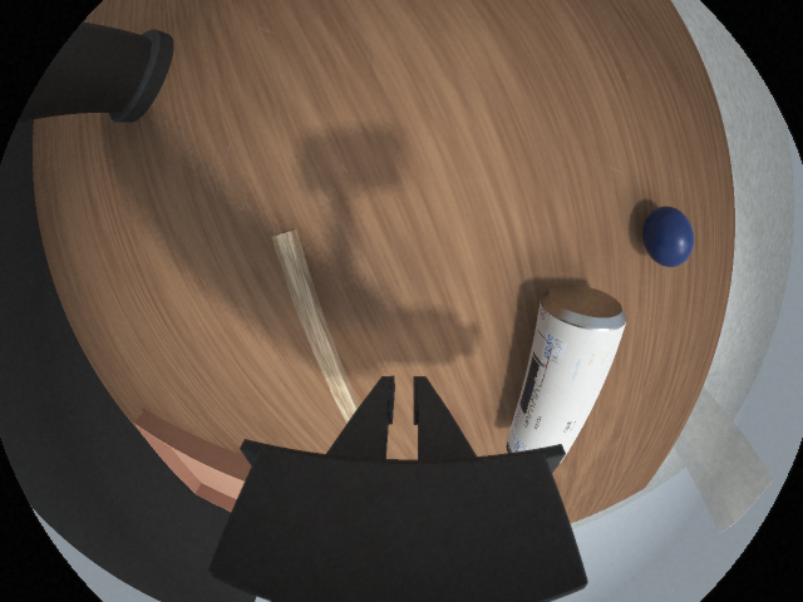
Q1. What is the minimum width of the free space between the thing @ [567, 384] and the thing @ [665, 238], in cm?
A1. 4.4 cm

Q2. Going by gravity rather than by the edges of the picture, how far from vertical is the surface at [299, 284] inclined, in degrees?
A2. 89 deg

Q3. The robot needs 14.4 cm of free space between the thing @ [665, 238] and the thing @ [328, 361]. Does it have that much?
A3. yes

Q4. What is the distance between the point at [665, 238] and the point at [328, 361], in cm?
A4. 23.3 cm

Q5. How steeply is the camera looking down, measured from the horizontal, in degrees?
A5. 66 deg

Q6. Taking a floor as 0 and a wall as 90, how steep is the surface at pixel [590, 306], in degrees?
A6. 90 deg

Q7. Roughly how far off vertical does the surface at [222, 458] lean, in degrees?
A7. 0 deg

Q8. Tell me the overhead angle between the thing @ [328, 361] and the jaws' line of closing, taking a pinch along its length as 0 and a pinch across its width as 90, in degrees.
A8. 79 deg

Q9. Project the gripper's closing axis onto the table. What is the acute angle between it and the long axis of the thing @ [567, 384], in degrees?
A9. 87 deg

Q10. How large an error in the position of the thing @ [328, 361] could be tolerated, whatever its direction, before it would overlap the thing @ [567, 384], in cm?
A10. 11.4 cm

